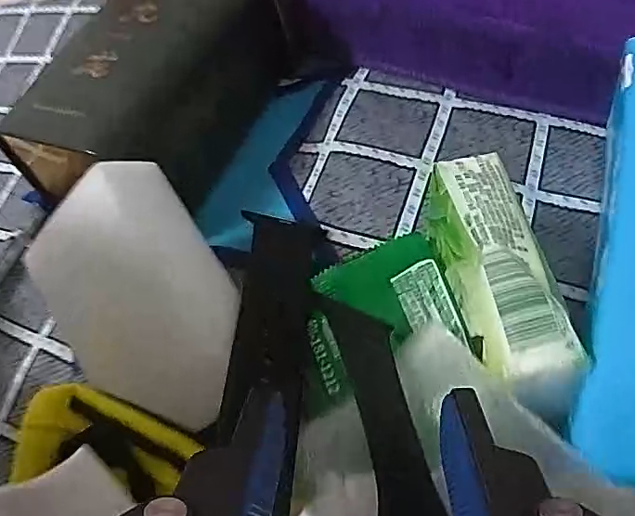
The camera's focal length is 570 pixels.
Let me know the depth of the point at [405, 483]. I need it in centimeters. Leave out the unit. 12
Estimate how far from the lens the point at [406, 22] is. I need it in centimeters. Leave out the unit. 23
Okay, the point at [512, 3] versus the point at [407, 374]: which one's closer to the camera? point at [407, 374]
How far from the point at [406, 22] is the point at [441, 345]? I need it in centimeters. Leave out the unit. 15
